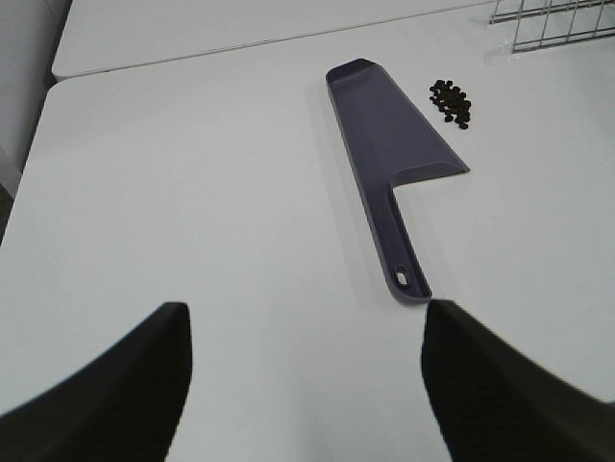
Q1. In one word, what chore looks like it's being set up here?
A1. Sweeping

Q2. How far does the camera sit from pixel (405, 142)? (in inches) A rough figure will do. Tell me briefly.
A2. About 21 inches.

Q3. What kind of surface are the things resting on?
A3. They are resting on a plain, smooth white surface.

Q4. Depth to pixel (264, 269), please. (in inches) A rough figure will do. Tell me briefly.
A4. Depth: 17 inches.

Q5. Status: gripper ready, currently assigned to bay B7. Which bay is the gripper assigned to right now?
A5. Bay B7

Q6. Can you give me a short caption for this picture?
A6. Dark dustpan beside a small dark pile

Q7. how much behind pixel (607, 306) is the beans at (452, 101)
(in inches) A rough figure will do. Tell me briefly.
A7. Something like 7 inches.

